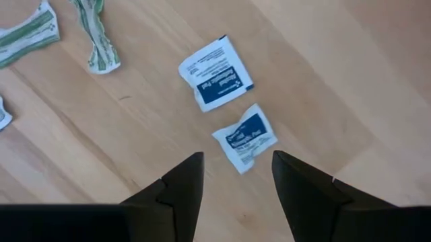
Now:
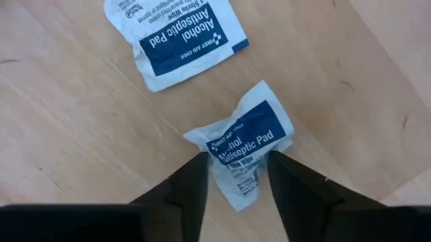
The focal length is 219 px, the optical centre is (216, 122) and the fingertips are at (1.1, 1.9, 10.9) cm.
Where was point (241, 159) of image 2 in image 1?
[243, 145]
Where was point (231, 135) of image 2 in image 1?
[238, 132]
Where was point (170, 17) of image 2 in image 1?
[213, 74]
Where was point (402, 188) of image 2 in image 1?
[348, 165]
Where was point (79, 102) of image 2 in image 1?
[162, 117]
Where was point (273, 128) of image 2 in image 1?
[260, 128]
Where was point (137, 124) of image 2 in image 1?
[192, 128]
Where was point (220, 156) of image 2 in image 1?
[232, 144]
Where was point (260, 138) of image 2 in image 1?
[254, 133]
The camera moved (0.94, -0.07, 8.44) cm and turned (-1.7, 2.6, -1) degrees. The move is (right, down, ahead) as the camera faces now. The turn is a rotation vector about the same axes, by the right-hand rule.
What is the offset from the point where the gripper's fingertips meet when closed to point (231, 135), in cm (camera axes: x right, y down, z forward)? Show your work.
In image 1: (238, 132)
Lens distortion: small
With the camera's turn undone = (238, 132) rotated by (1.7, -2.6, 1) degrees = (228, 126)
Shift in y = 126 - 135 = -9 px, too small to triangulate
Depth by eye ≈ 9.4 cm
Right of the camera = (x - centre x) × depth / focal length = (231 - 216) × 9.4 / 219 = 0.6 cm
Down from the camera = (y - centre y) × depth / focal length = (135 - 122) × 9.4 / 219 = 0.6 cm
Offset = (right, down, depth) - fingertips = (0.6, 0.6, 9.4) - (1.1, 1.9, 10.9) = (-0.5, -1.3, -1.5) cm
Is that point where the fingertips would close? maybe
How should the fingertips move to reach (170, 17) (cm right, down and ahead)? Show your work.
In image 1: (213, 74)
Lens distortion: small
With the camera's turn undone = (213, 74) rotated by (1.7, -2.6, 1) degrees = (204, 67)
Shift in y = 67 - 17 = 50 px
Pixels from centre = 67 - 122 = -55 px
Depth = (focal length × move down - pixels from centre × move ahead) / shift = (219 × (-0.07) - (-55) × 8.44) / 50 = (-15.33 - (-464.2)) / 50 = 448.87 / 50 = 9.0 cm
Right of the camera = (x - centre x) × depth / focal length = (170 - 216) × 9.0 / 219 = -1.9 cm
Down from the camera = (y - centre y) × depth / focal length = (17 - 122) × 9.0 / 219 = -4.3 cm
Offset = (right, down, depth) - fingertips = (-1.9, -4.3, 9.0) - (1.1, 1.9, 10.9) = (-3.0, -6.2, -1.9) cm
Is that point where the fingertips would close? no
